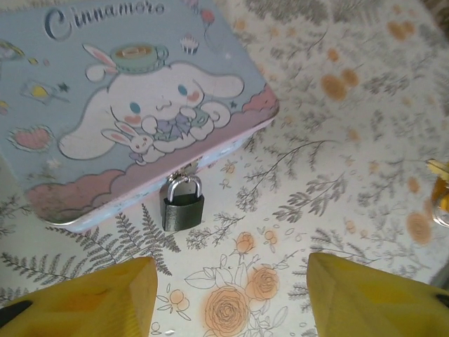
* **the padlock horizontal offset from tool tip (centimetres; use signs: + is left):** 4
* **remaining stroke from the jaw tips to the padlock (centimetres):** 10
